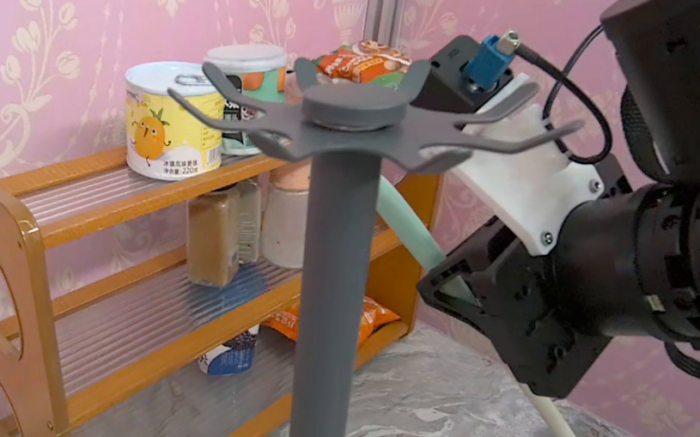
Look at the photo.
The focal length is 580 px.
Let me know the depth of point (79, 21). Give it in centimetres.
49.1 centimetres

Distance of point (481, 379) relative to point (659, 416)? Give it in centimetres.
18.6 centimetres

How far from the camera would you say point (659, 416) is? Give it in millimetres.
743 millimetres

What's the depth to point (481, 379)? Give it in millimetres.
738 millimetres

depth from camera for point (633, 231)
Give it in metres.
0.260 metres

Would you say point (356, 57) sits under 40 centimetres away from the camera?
nope

